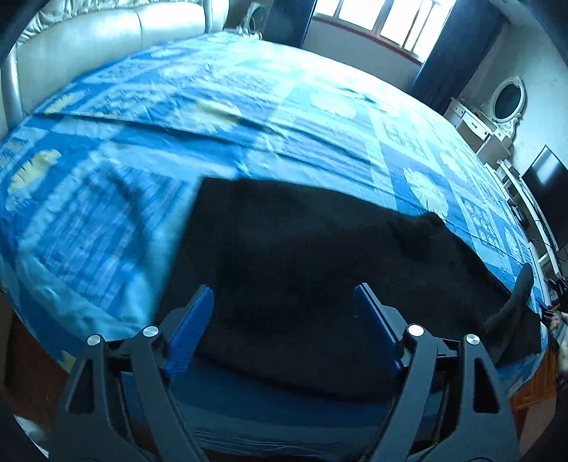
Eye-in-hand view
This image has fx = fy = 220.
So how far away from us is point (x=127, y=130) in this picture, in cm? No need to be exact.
approx. 25 cm

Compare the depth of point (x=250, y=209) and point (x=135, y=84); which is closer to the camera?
point (x=250, y=209)

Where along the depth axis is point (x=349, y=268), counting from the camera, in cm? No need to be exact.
approx. 19 cm

